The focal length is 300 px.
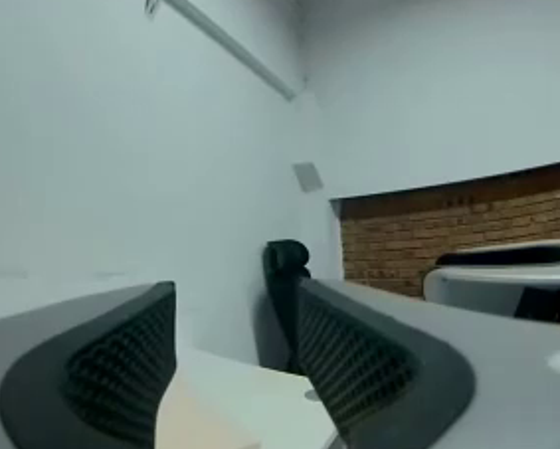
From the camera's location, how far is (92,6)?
0.650 m

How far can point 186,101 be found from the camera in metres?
1.068

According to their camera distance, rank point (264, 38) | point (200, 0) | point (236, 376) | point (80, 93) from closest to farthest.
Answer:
1. point (80, 93)
2. point (236, 376)
3. point (200, 0)
4. point (264, 38)

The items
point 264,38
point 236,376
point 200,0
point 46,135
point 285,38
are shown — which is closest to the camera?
point 46,135

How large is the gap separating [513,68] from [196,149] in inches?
77.94

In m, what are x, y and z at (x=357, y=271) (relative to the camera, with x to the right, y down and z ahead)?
(0.523, 0.332, 2.084)

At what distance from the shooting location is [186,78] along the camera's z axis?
106.5 centimetres

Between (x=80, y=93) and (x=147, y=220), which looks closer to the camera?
(x=80, y=93)

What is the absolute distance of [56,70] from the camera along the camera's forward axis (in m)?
0.595

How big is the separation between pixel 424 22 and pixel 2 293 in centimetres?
259.0

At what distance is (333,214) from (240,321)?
1038mm

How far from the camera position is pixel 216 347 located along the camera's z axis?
120.5 centimetres

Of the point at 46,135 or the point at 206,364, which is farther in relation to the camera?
the point at 206,364

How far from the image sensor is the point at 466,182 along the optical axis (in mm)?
1774

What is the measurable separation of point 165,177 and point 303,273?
3.308ft

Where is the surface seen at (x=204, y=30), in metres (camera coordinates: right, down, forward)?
(-0.347, -0.898, 1.160)

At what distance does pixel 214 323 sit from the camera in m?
1.201

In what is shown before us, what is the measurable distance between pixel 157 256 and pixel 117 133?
0.418 metres

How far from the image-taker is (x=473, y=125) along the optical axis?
1623 mm

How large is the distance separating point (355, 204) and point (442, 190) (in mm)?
586

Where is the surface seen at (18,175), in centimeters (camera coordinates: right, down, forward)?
(-61.4, -8.0, 55.0)

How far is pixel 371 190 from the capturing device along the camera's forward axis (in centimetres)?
191.3

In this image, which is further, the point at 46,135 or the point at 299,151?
the point at 299,151
